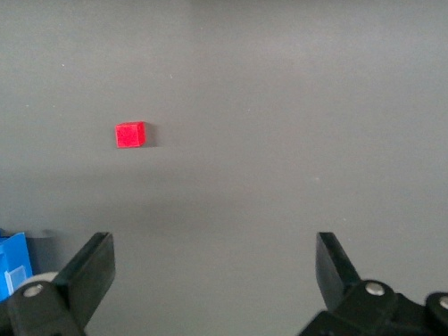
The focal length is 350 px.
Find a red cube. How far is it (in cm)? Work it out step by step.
Position in the image: (130, 133)
Opposite edges: (116, 136), (145, 133)
Size in the image = sqrt((145 - 116)**2 + (136 - 133)**2) = 29 px
Physical size ~ 4.5 cm
Distance from the camera = focal length * physical size / size in the image = 350 * 4.5 / 29 = 54.3 cm
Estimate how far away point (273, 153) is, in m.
0.571
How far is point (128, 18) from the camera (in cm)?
54.9
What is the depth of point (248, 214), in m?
0.585
